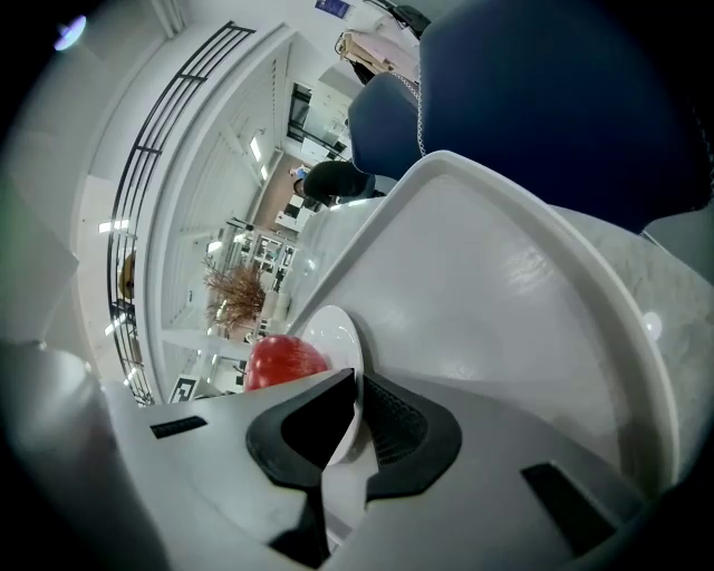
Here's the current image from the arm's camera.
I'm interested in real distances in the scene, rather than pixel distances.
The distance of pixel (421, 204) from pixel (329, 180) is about 158.2 cm.
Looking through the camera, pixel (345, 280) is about 20.5 cm away.
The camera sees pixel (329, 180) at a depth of 137.0 cm.
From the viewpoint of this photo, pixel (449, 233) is 10.1 cm away.
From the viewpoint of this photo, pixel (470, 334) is 7.7 cm away.
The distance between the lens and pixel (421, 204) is 12.6 cm.
